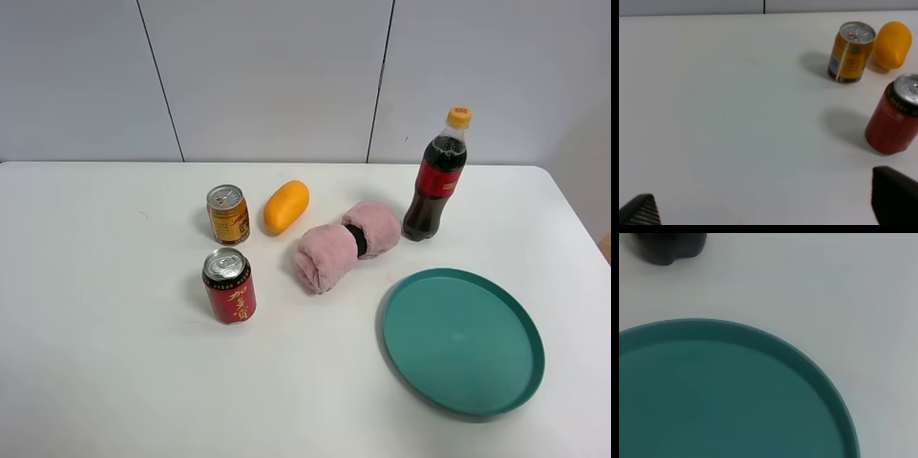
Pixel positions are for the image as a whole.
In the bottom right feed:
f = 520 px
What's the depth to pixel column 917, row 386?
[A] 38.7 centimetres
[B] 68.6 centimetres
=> A
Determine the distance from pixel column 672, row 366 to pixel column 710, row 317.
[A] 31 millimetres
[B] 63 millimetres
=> B
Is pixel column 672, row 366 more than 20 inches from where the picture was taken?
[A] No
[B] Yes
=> A
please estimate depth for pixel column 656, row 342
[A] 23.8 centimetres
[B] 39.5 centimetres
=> B
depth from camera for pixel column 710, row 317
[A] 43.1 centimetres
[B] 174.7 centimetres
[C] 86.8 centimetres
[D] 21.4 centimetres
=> A
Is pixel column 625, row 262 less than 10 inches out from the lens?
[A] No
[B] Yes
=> A
